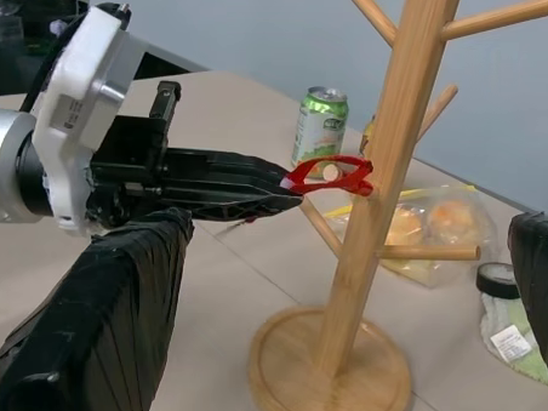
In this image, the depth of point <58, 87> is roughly 190 millimeters.
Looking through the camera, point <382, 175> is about 268 millimeters away.
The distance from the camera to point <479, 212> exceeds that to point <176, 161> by 289 millimeters.
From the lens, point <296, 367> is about 364 millimeters away.
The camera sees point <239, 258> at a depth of 482 millimeters.
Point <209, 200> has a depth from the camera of 243 millimeters.
